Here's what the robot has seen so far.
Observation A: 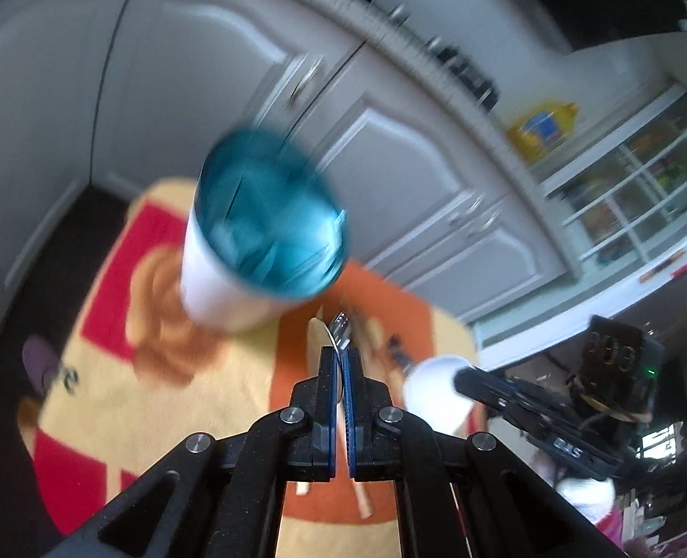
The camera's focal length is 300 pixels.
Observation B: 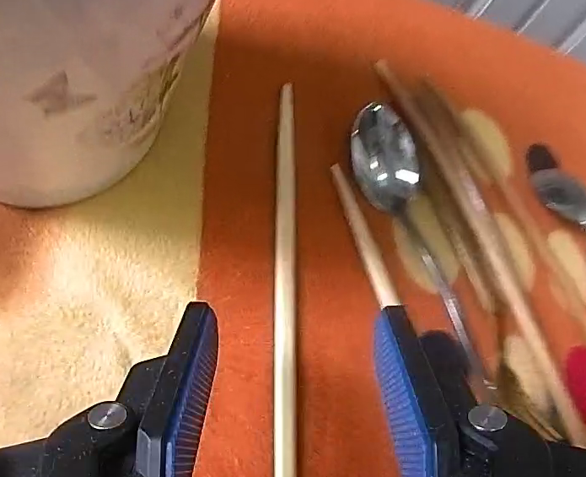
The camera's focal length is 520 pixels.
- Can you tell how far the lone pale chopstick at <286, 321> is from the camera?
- 17.1 cm
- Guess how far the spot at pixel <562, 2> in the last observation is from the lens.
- 55.6 cm
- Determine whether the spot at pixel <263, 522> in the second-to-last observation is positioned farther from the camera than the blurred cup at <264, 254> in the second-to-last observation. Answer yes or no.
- no
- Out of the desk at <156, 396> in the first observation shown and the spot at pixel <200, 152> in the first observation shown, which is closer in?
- the desk at <156, 396> in the first observation shown
